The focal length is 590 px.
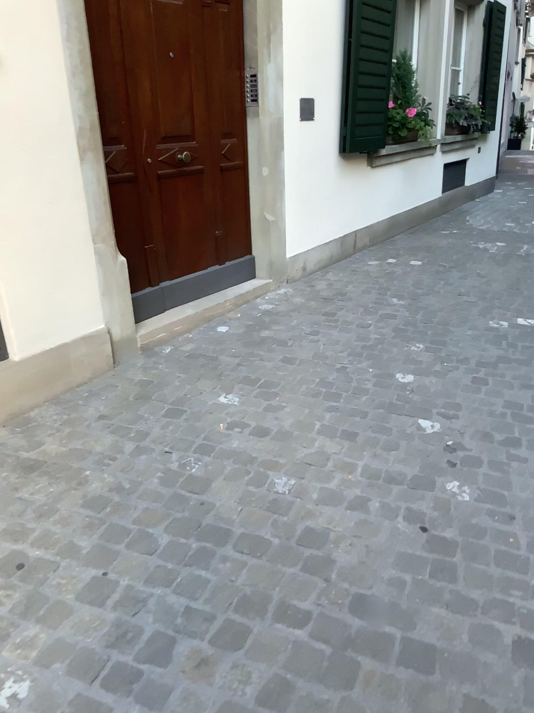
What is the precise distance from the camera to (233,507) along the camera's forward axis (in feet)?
6.65

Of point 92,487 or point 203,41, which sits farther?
point 203,41

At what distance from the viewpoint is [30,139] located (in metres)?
2.49

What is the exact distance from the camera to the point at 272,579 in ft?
5.65

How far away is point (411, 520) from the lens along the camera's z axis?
6.46 ft

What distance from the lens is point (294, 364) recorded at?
10.2 ft

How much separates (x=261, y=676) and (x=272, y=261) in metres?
3.16

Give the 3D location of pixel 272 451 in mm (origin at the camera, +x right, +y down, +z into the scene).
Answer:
(27, 407, 2348)

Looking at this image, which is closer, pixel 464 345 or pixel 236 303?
pixel 464 345

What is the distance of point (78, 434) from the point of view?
8.10ft

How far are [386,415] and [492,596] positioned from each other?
1.05m

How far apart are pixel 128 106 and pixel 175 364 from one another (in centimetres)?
140

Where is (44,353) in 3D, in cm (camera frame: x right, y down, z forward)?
(-101, 2, 269)

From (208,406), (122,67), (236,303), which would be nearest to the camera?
(208,406)

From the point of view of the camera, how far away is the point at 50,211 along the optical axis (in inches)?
103

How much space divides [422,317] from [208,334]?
4.49 feet

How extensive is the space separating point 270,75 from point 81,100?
5.15 feet

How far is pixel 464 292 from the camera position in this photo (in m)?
4.23

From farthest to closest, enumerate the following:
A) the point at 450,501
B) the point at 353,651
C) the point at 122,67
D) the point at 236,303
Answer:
the point at 236,303 → the point at 122,67 → the point at 450,501 → the point at 353,651

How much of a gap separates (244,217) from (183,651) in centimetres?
318

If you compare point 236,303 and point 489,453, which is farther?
point 236,303

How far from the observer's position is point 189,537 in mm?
1886

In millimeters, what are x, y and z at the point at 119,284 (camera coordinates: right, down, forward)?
(-761, -336, 3074)
